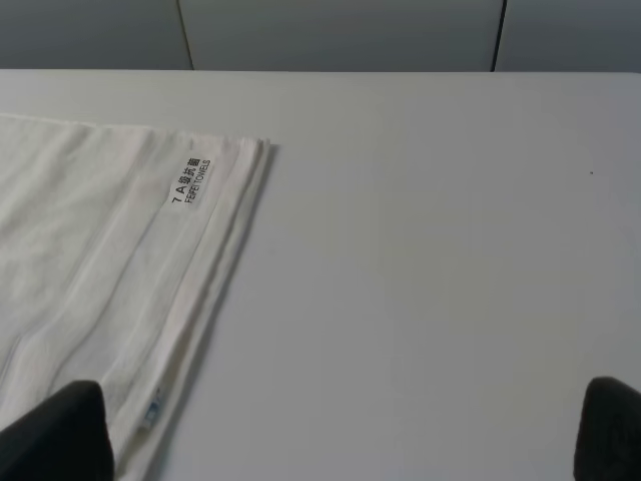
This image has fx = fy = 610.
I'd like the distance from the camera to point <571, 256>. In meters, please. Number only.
0.477
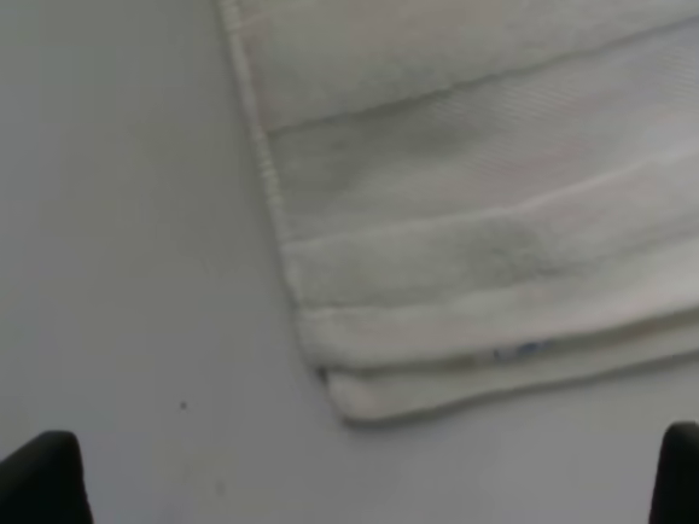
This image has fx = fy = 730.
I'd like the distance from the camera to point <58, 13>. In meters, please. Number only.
0.202
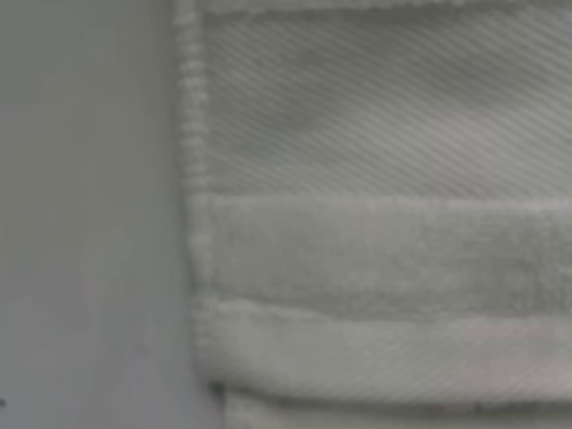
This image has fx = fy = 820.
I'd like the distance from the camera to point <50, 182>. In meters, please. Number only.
0.160
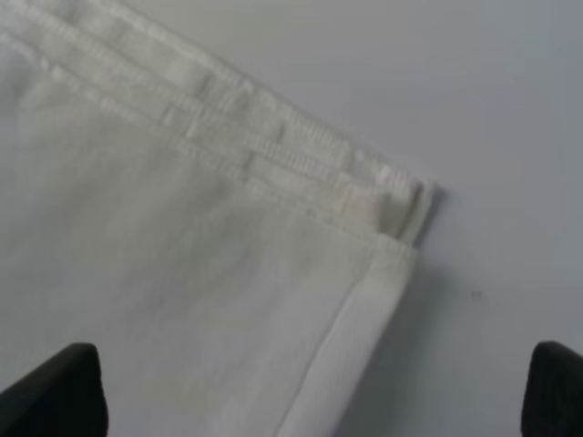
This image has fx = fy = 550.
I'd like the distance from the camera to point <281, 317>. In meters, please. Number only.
0.245
